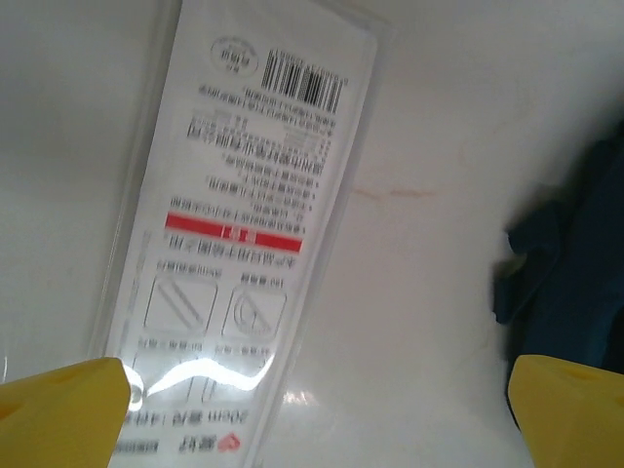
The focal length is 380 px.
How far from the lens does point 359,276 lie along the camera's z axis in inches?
7.28

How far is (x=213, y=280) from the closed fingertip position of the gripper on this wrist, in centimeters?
7.8

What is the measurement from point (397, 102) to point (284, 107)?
2.09 inches

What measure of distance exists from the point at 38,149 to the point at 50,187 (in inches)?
0.50

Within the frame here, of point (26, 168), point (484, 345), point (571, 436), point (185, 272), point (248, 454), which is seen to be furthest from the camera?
point (484, 345)

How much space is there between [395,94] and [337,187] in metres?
0.048

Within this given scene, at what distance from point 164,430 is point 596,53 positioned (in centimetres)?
29.0

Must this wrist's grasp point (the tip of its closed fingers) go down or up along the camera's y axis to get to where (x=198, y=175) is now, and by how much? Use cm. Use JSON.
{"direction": "up", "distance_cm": 5.7}

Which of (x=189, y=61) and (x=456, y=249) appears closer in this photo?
(x=189, y=61)

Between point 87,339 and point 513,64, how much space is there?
0.228 m

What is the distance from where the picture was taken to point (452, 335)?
0.719 feet

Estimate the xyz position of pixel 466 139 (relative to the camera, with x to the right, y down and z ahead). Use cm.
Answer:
(7.6, -4.6, 18.9)

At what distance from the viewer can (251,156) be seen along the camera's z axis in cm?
15.0

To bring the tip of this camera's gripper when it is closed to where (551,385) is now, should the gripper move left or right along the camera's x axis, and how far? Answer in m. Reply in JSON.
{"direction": "right", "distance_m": 0.048}

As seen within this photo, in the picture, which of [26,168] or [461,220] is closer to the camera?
[26,168]

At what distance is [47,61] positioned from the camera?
0.121 m

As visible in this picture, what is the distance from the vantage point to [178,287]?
0.153m

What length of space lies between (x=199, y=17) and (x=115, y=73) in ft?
0.115

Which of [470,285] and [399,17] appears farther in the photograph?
[470,285]

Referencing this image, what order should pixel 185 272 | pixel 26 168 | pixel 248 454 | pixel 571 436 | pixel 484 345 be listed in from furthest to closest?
pixel 484 345 > pixel 248 454 > pixel 185 272 > pixel 26 168 > pixel 571 436

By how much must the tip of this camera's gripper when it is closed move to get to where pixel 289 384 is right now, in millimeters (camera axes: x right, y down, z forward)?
(-13, 38, 91)

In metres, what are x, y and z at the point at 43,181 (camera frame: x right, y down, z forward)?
(-0.091, -0.017, 0.128)

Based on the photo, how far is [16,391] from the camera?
0.242ft

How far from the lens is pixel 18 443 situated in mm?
62

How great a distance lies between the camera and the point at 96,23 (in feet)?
0.404

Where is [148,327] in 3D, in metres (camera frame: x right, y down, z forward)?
(-0.066, 0.038, 0.153)

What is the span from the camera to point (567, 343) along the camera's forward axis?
0.624 feet
